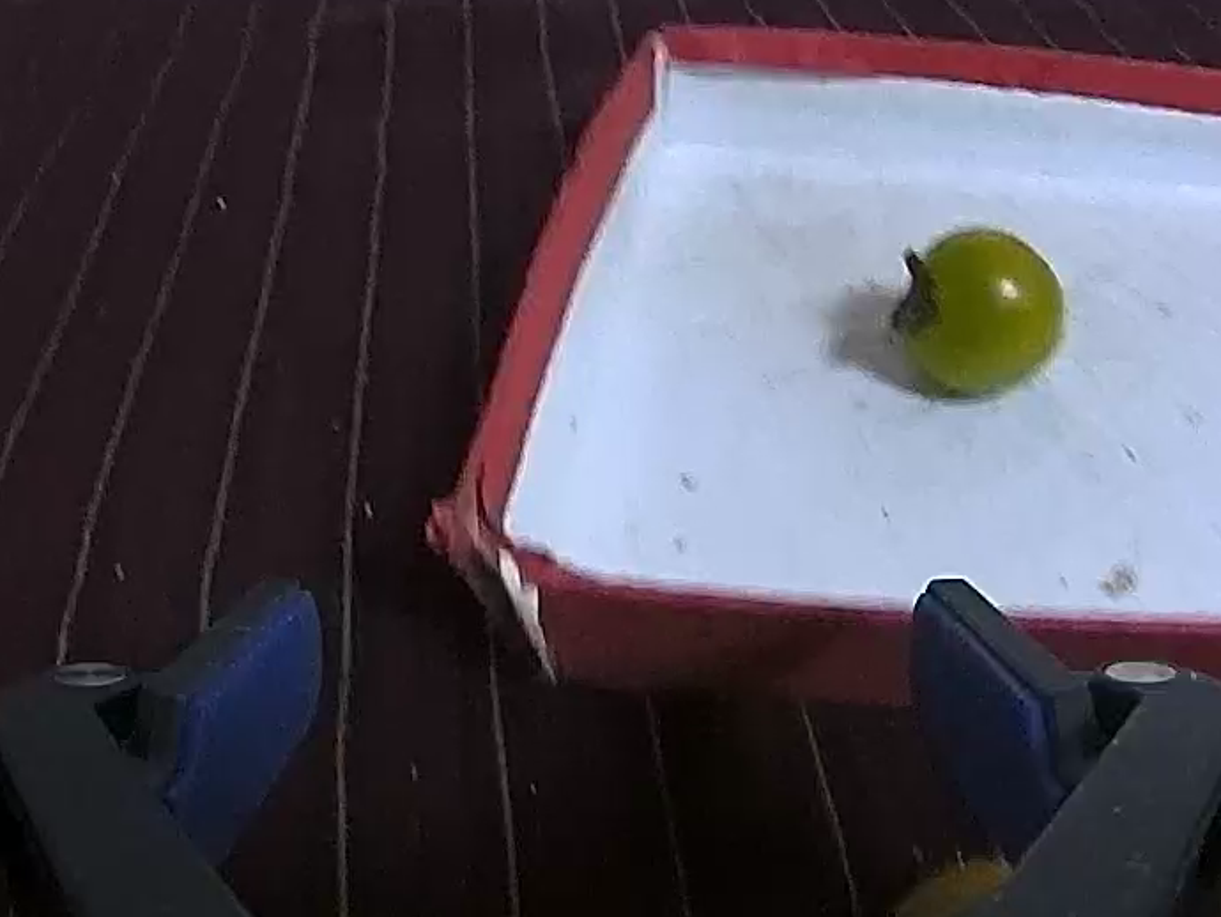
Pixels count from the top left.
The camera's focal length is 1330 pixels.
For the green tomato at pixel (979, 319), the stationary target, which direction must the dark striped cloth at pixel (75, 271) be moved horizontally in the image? right
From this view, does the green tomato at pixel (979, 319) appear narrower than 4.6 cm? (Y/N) Y
